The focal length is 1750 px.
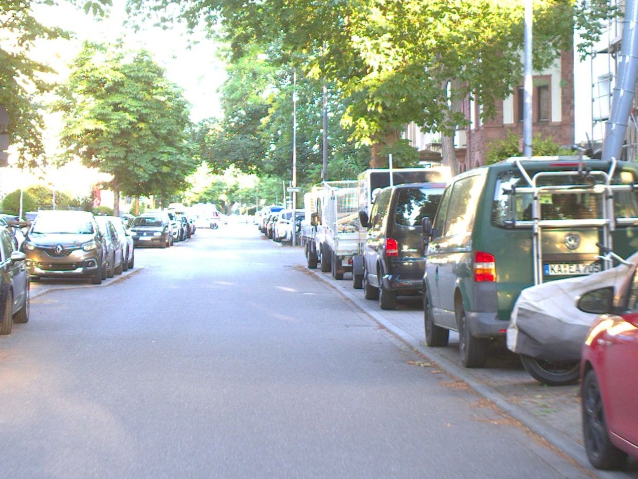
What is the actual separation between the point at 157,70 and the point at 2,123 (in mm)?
43642

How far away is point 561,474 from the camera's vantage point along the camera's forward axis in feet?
33.2

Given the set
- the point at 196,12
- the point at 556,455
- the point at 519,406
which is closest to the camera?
the point at 556,455

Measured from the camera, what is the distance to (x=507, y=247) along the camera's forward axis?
16.1 m

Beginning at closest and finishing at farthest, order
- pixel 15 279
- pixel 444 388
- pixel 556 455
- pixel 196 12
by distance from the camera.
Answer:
pixel 556 455 → pixel 444 388 → pixel 15 279 → pixel 196 12

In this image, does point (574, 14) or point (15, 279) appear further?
point (574, 14)

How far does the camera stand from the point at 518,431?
39.9 ft

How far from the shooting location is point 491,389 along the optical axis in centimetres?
1485

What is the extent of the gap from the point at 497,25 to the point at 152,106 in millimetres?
38153

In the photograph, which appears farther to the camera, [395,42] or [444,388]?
[395,42]

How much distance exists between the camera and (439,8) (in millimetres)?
39057

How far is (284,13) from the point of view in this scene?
3940 centimetres

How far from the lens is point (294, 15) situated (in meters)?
39.4

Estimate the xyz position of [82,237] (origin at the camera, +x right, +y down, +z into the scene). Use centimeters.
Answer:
(-502, -4, 3703)

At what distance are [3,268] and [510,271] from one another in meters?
8.32

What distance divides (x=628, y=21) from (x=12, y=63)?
68.5ft

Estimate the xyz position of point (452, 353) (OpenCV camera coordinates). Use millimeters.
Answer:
(1417, 1204, 18710)

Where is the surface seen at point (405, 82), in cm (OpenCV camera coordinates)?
(201, -364, 4069)

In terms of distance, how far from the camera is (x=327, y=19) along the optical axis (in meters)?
40.0

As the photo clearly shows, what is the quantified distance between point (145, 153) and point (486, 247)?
62.8 meters

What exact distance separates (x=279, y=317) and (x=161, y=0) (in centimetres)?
1694

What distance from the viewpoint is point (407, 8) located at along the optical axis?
4057 centimetres

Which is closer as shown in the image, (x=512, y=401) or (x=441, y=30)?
(x=512, y=401)
